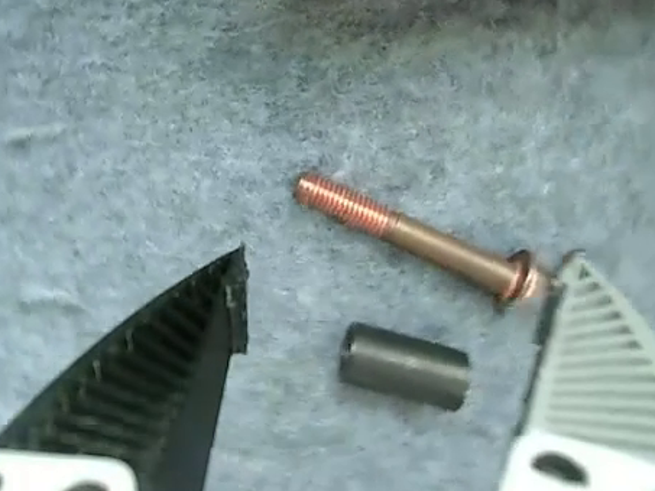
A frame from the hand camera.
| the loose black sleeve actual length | 4 centimetres |
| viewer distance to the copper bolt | 18 centimetres |
